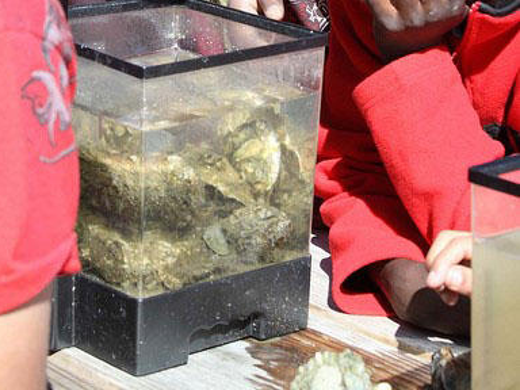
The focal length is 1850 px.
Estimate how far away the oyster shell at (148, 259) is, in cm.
143.1
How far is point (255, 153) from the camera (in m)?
1.44
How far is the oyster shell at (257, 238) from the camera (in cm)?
146.3
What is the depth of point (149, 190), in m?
1.42
